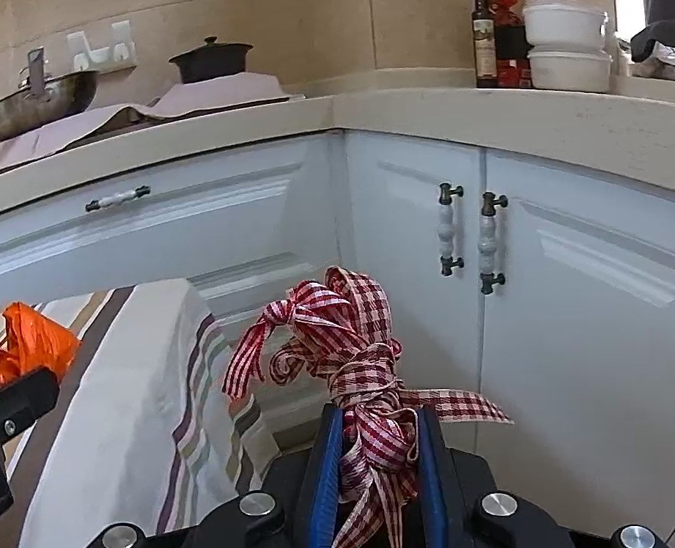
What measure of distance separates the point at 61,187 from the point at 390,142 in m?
0.544

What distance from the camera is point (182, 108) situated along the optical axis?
0.766 m

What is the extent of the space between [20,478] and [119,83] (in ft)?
3.847

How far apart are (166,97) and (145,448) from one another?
78.2cm

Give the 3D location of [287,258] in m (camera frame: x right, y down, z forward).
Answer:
(-0.096, -0.031, 0.870)

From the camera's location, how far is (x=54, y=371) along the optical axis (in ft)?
0.521

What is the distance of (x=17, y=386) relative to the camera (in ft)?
0.439

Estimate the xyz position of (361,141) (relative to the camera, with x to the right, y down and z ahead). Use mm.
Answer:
(39, -229, 757)

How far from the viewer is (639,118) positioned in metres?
0.251

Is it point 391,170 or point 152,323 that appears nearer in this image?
point 152,323

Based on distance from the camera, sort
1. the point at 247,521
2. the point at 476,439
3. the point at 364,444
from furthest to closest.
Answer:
the point at 476,439 → the point at 364,444 → the point at 247,521

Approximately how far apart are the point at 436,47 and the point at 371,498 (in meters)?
0.984

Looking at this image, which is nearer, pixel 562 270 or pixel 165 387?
pixel 165 387

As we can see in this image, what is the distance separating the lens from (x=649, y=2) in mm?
685

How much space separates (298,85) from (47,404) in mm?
1293

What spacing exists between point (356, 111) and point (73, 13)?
967 millimetres

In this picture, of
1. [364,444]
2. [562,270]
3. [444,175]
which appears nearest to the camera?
[364,444]

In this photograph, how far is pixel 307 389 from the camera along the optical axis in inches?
39.48

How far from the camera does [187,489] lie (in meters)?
0.326

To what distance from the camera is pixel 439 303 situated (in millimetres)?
646

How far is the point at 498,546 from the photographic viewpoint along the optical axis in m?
0.065

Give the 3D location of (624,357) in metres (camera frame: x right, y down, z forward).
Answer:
(0.258, 0.072, 0.344)

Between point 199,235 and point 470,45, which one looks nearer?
point 199,235
